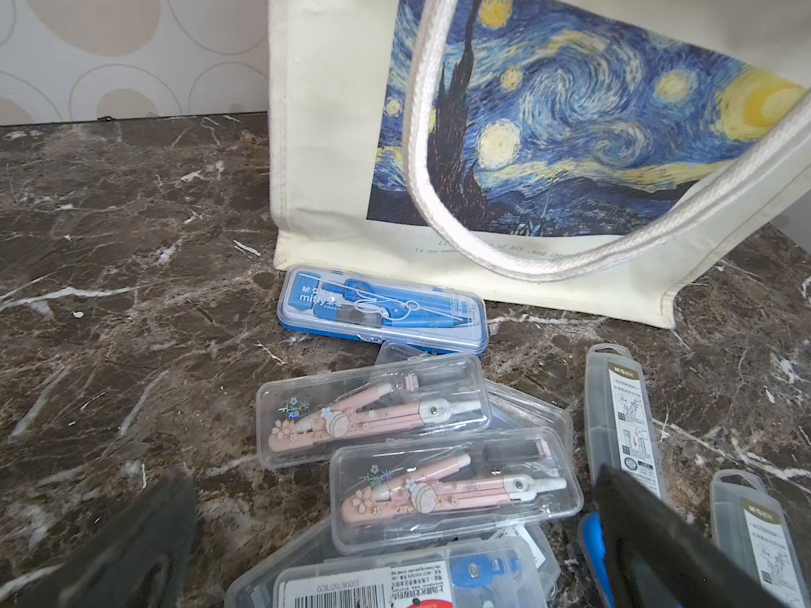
[INFO] length estimate for the labelled case at 321,412 (cm): 13.8
[INFO] camera-to-labelled case at 321,412 distance (cm): 23.5
